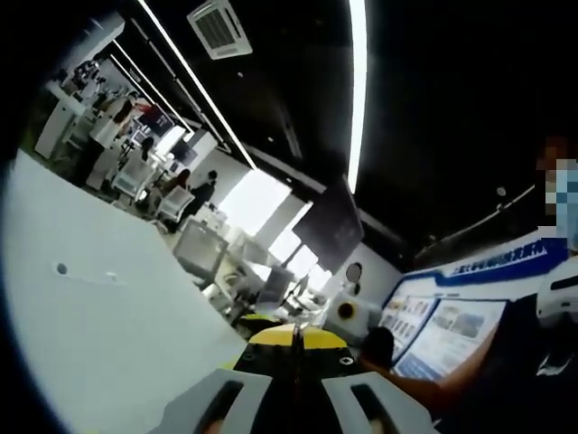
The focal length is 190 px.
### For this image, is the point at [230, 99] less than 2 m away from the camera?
No

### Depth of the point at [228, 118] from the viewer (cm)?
403.5 cm

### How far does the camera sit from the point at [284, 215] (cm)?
506.5 cm

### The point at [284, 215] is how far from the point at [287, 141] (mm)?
2034 mm

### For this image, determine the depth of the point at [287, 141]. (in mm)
3604 mm

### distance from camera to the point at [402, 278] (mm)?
3867 mm

